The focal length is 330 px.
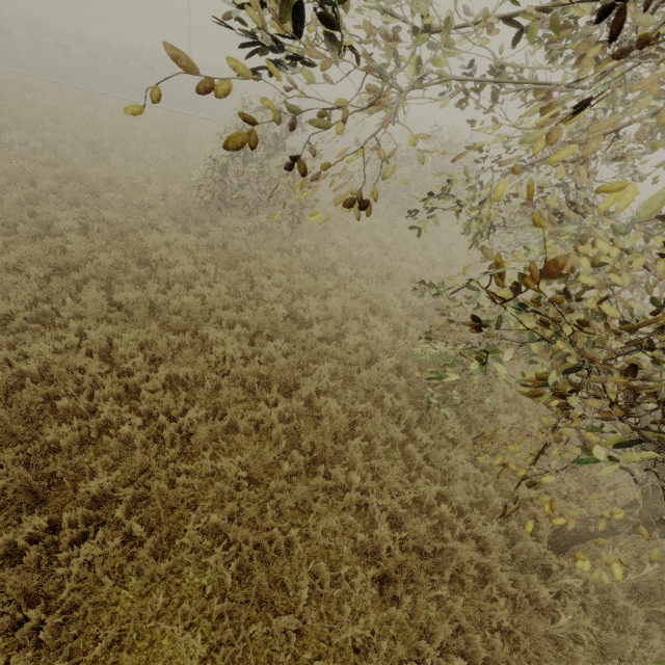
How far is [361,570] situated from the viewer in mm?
4715

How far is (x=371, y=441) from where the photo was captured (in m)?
6.19

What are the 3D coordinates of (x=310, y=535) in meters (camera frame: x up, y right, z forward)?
(-2.97, -0.33, 4.86)

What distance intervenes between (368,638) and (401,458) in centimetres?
263

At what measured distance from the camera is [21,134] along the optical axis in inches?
485

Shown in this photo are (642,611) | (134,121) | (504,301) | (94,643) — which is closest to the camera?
(504,301)

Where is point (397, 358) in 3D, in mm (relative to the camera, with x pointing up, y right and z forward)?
(-630, 1545, 7910)

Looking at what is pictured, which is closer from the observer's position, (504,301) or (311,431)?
(504,301)

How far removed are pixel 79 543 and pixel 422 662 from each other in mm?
4594

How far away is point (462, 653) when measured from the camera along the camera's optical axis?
13.8 feet

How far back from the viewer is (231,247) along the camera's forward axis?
31.0ft

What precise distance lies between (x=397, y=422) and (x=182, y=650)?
462cm

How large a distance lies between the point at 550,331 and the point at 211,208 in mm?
10686

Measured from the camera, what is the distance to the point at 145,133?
15.0 metres

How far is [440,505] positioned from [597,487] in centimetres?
323

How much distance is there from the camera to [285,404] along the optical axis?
6.15m

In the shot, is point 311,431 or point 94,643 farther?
point 311,431

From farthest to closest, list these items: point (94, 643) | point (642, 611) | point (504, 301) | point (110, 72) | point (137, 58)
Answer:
point (137, 58), point (110, 72), point (642, 611), point (94, 643), point (504, 301)

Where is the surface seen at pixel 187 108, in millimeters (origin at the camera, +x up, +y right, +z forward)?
(14142, -9155, 21000)

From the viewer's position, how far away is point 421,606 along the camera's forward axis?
14.7 ft

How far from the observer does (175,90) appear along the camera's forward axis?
78.1 feet
